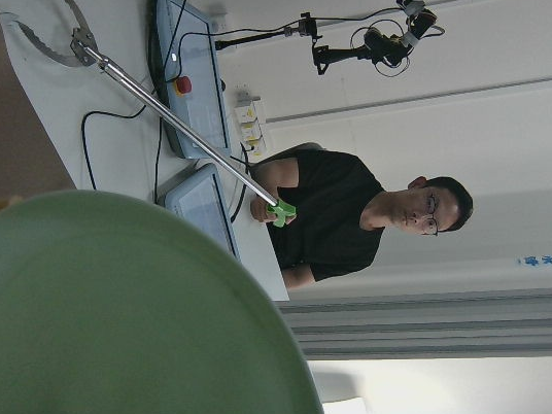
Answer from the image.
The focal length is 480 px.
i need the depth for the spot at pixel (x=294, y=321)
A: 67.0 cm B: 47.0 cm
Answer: B: 47.0 cm
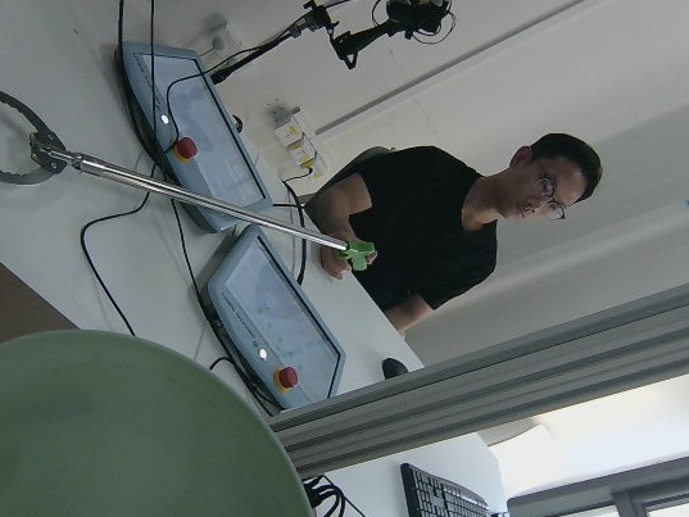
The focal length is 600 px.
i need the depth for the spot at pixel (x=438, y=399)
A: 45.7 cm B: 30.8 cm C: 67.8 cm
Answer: A: 45.7 cm
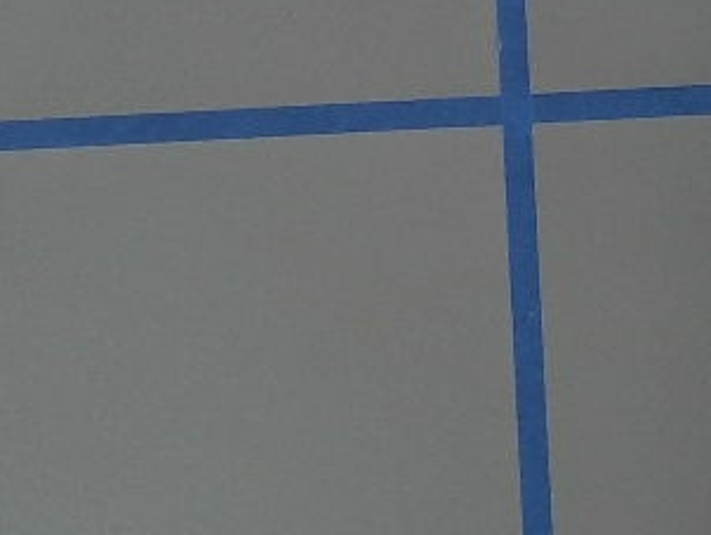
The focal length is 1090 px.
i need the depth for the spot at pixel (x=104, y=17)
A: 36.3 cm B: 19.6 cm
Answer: A: 36.3 cm
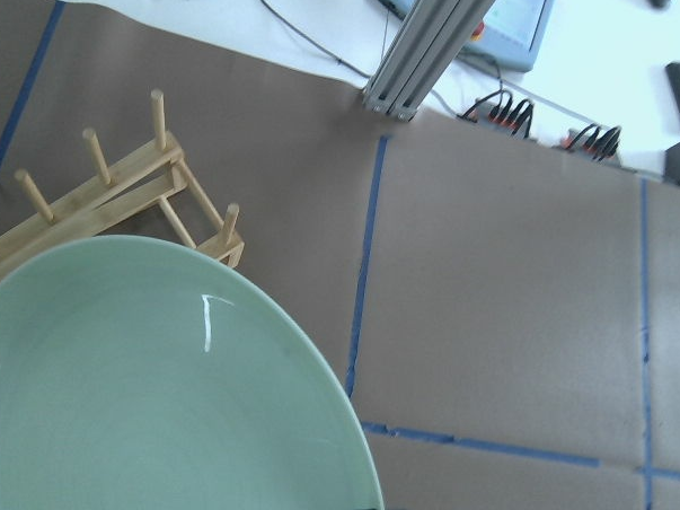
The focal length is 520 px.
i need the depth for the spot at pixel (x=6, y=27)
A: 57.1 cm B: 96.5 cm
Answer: A: 57.1 cm
